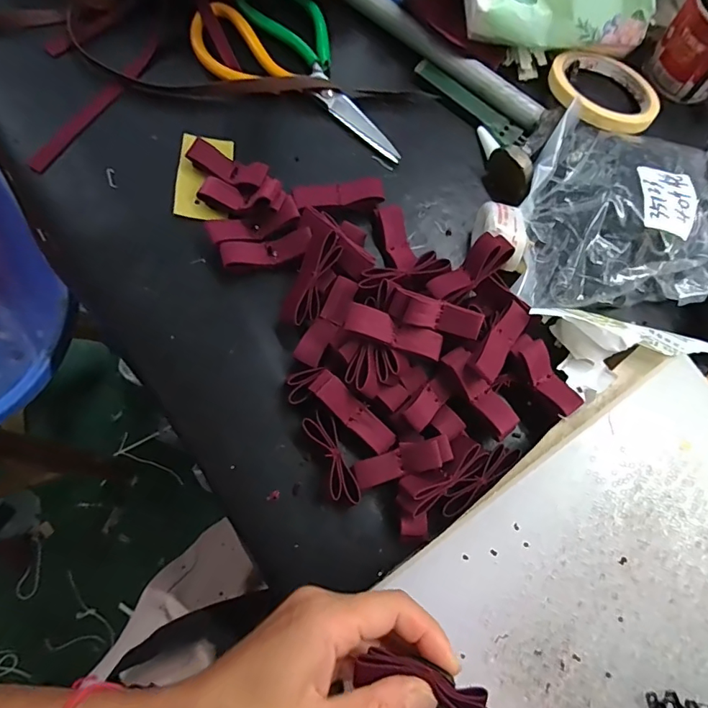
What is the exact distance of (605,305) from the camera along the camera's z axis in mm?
350

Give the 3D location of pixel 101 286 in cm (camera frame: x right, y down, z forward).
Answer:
(-17.7, -4.7, 36.7)

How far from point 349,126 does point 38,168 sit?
22.5cm

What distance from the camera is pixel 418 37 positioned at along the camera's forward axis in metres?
0.393

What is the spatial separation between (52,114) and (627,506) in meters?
0.472

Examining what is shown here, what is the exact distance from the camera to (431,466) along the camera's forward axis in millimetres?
293

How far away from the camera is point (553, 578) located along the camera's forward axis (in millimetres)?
260

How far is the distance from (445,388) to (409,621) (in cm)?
15.0

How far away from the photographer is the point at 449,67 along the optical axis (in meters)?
0.392

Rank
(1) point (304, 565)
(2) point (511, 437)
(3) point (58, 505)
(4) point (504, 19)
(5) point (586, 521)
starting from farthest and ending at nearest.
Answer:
(3) point (58, 505)
(4) point (504, 19)
(2) point (511, 437)
(1) point (304, 565)
(5) point (586, 521)

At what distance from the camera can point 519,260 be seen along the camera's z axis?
1.084ft

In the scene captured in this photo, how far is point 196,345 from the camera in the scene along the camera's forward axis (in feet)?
1.118

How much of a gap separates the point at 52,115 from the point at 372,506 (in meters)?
0.359

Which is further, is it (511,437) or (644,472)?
(511,437)

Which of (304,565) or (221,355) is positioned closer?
(304,565)

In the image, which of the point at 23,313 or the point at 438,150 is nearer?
the point at 438,150

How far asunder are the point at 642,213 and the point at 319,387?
0.817 ft

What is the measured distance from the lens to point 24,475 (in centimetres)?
86.4

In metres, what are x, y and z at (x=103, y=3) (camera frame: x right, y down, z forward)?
(-0.189, -0.269, 0.402)

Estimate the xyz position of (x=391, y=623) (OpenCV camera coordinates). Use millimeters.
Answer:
(18, 122, 214)

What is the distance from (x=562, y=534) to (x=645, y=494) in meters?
0.058

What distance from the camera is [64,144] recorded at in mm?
377

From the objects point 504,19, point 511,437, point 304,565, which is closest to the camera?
point 304,565
